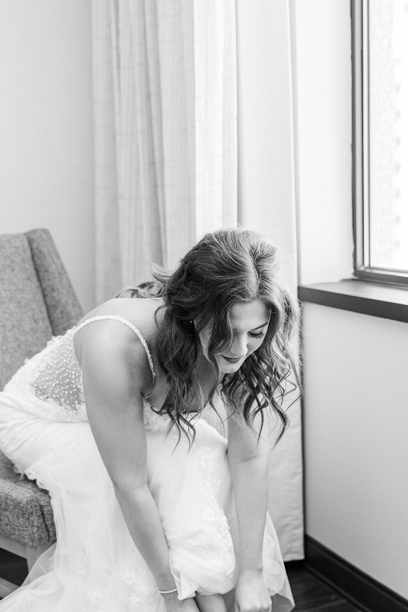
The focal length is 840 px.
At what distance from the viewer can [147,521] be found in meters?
1.62

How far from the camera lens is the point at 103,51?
268 centimetres

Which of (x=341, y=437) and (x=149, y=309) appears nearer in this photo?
(x=149, y=309)

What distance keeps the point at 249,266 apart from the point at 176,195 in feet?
3.13

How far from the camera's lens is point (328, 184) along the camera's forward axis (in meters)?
2.25

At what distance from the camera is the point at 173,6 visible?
2.29 meters

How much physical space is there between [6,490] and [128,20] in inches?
57.9

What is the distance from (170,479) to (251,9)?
3.97 ft

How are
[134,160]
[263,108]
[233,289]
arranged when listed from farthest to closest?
[134,160] > [263,108] > [233,289]

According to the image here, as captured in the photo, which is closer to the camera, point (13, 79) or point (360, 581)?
point (360, 581)

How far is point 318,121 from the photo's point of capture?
7.26ft

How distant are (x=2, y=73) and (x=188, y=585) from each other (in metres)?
1.79

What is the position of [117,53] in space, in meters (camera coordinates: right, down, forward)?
(-0.27, -0.78, 2.62)

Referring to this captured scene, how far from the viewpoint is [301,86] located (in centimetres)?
218

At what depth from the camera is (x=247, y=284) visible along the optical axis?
1.42m

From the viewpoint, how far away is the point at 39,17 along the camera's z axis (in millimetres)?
2728

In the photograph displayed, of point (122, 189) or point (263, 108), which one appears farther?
point (122, 189)

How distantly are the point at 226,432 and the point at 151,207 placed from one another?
3.19 ft

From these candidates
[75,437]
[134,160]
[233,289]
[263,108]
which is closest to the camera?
[233,289]

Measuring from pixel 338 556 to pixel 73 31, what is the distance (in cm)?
185

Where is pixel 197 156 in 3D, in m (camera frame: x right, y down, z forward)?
(-0.02, -0.39, 2.19)

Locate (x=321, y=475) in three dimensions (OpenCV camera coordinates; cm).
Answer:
(32, 46, 226)

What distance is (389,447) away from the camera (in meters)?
1.96
